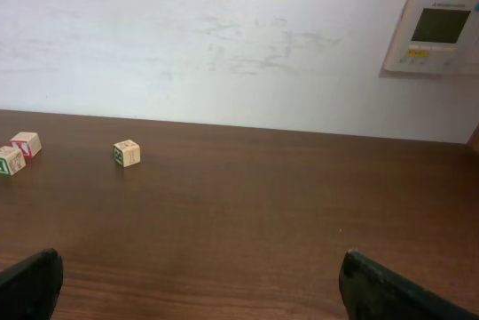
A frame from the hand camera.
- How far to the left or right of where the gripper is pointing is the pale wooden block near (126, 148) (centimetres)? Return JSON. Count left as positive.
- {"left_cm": 11.8}
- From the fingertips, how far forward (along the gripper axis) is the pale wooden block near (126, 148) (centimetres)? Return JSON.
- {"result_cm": 34.7}
